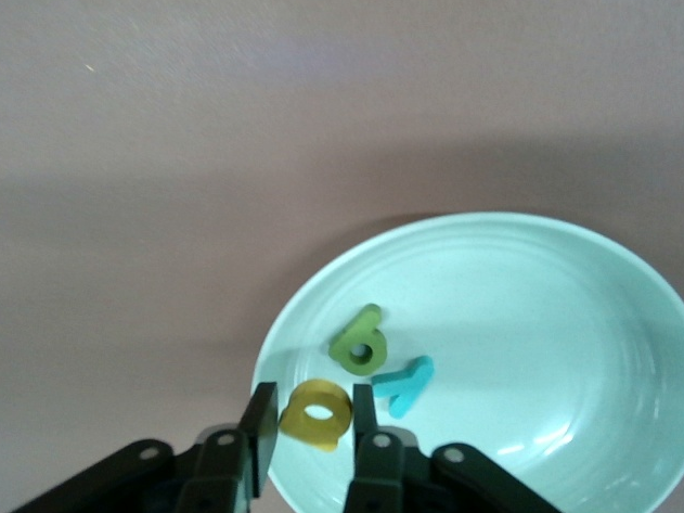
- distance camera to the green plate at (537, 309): 189 millimeters
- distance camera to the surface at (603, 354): 192 millimeters
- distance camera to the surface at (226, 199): 187 millimeters
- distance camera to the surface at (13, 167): 189 millimeters
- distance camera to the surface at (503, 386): 206 millimeters
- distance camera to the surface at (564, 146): 170 millimeters
